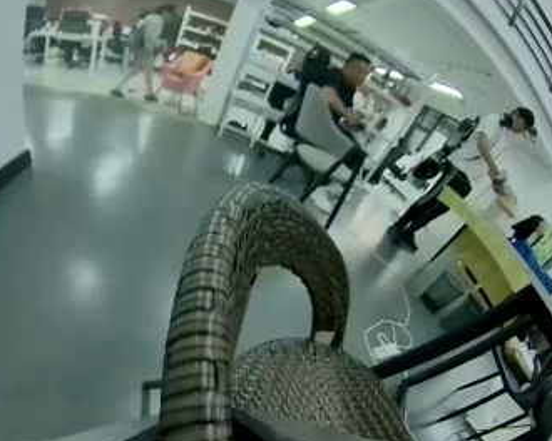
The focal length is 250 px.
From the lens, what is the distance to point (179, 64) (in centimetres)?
389.9

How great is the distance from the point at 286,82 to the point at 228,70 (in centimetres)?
61.7

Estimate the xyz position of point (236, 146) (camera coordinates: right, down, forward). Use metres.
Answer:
(-0.365, -0.745, 2.537)

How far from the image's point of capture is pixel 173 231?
1145mm

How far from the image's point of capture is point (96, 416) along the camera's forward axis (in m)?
0.42

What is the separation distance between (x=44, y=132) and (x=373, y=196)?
3813mm

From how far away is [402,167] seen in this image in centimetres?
631.0

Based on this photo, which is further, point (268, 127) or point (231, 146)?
point (268, 127)

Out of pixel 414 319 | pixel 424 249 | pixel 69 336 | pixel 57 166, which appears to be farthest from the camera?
pixel 424 249

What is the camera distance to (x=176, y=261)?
1007 mm

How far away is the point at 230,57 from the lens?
2415 mm

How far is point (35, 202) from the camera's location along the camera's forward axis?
33.79 inches

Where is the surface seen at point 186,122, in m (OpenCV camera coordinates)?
(-0.879, -1.061, 2.556)

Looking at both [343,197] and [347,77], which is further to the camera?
[347,77]

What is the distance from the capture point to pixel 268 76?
264.3 centimetres

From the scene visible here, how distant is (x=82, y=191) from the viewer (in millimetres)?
1070

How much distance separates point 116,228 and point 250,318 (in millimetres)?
719

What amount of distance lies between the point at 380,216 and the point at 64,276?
3.07m

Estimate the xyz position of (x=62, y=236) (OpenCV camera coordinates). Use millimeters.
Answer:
(-858, 20, 804)

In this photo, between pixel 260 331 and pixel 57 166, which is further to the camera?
pixel 57 166

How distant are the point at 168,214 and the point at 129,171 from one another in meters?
0.47

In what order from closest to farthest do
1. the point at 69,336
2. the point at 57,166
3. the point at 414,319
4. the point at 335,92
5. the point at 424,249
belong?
the point at 69,336, the point at 57,166, the point at 414,319, the point at 335,92, the point at 424,249

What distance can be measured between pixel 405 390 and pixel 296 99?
88.48 inches
